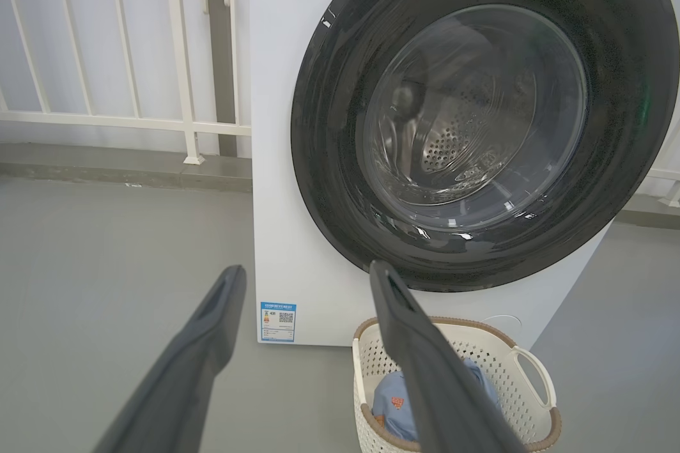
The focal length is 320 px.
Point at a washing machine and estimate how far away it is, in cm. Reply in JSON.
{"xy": [463, 112], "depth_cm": 44.8}
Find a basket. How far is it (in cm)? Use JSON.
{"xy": [480, 343], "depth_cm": 56.5}
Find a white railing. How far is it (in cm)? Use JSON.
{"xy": [18, 116], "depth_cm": 117.5}
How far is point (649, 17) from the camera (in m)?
0.314
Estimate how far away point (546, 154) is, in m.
0.459
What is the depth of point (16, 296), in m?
0.688
